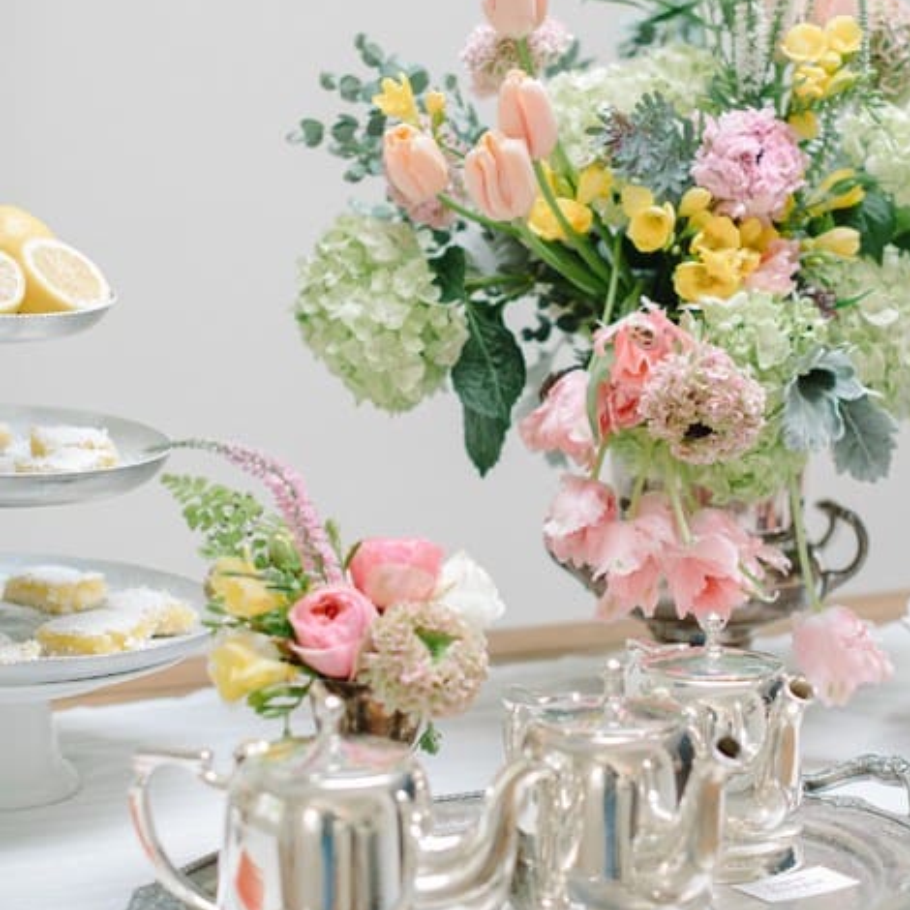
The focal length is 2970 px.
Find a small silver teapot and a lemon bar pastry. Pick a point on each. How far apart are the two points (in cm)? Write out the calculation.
Small silver teapot: at (335, 866), depth ≈ 159.6 cm
Lemon bar pastry: at (93, 632), depth ≈ 198.7 cm
Gap across the image ≈ 21.5 cm
Depth gap = 198.7 − 159.6 = 39.1 cm
Distance = √(gap across the image² + depth gap²) = √(21.5² + 39.1²) = 44.6 cm
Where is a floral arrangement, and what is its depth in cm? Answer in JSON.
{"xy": [688, 223], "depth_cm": 213.6}
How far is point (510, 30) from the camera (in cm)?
214.7
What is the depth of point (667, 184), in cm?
212.9
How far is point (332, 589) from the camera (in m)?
1.80
